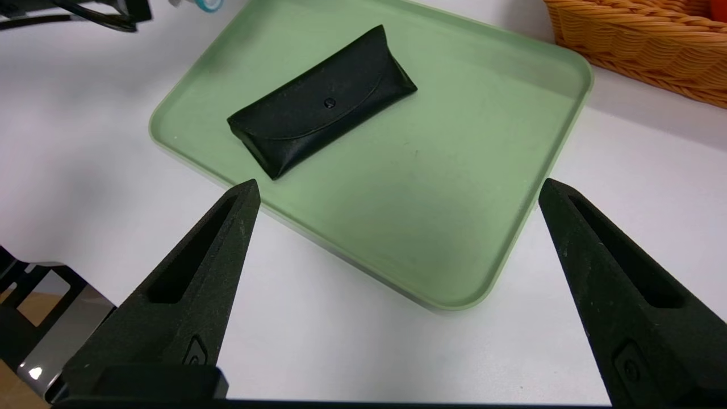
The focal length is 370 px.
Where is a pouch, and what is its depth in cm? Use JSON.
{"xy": [324, 107], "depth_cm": 33.2}
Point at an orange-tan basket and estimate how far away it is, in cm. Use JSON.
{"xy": [641, 45], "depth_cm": 28.8}
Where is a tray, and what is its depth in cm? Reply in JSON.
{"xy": [455, 199], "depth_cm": 31.6}
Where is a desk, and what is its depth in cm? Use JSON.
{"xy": [85, 142], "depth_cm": 41.3}
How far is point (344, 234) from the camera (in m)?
0.321
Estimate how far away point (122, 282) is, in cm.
34.2
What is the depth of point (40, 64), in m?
0.476
